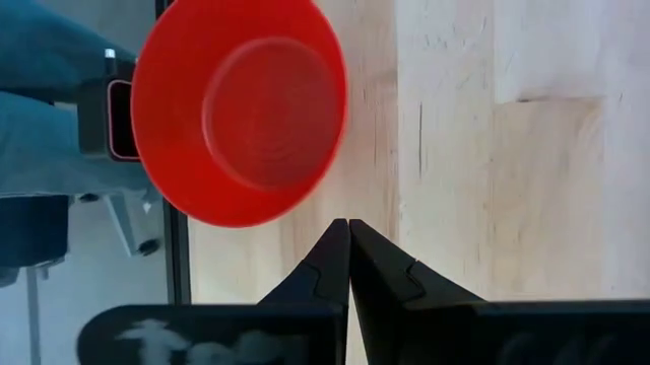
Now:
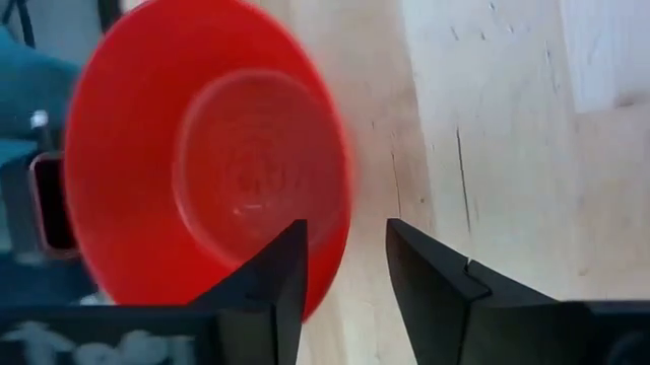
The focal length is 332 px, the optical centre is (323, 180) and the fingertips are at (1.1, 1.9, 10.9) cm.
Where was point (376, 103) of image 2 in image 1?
[368, 77]
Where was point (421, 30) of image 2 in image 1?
[406, 33]
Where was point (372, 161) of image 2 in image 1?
[360, 118]
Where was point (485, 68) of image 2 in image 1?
[444, 66]
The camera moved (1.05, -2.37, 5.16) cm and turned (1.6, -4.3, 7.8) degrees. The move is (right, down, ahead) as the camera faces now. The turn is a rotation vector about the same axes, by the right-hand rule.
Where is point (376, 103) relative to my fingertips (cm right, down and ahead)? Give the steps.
In image 1: (368, 77)
Lens distortion: small, but there's too little parallax to triangulate reliably
Depth by eye ~ 12.4 cm
Right of the camera = (x - centre x) * depth / focal length = (376 - 323) * 12.4 / 332 = 2.0 cm
Down from the camera = (y - centre y) * depth / focal length = (103 - 180) * 12.4 / 332 = -2.9 cm
Offset = (right, down, depth) - fingertips = (2.0, -2.9, 12.4) - (1.1, 1.9, 10.9) = (0.9, -4.8, 1.5) cm
Between the fingers? no
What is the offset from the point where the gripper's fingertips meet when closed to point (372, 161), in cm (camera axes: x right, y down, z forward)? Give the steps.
In image 1: (360, 118)
Lens distortion: small
Corrected for the turn = (360, 118) rotated by (-1.6, 4.3, -7.8) degrees = (377, 121)
Shift in y = 121 - 161 = -40 px
Pixels from centre = 121 - 180 = -59 px
Depth = (focal length * move down - pixels from centre * move ahead) / shift = (332 * (-2.37) - (-59) * 5.16) / (-40) = (-786.84 - (-304.44)) / (-40) = -482.4 / (-40) = 12.1 cm
Right of the camera = (x - centre x) * depth / focal length = (372 - 323) * 12.1 / 332 = 1.8 cm
Down from the camera = (y - centre y) * depth / focal length = (161 - 180) * 12.1 / 332 = -0.7 cm
Offset = (right, down, depth) - fingertips = (1.8, -0.7, 12.1) - (1.1, 1.9, 10.9) = (0.7, -2.6, 1.2) cm
Between the fingers? no
